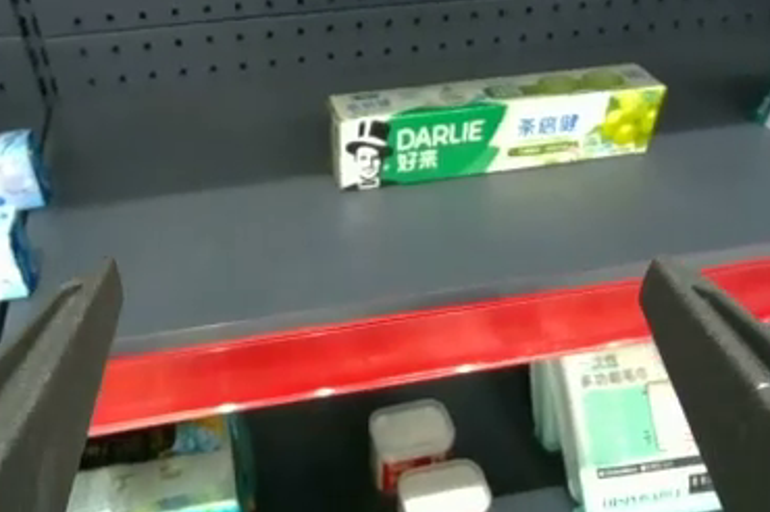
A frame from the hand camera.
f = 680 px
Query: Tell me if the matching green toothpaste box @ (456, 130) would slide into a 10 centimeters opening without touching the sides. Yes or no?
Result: Yes.
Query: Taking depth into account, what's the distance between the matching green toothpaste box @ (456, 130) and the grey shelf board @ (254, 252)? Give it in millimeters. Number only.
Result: 151
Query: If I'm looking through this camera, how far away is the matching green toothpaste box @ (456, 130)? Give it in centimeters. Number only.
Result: 43.1
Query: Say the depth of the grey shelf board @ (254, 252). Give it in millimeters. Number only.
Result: 400
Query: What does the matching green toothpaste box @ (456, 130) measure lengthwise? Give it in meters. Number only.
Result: 0.221
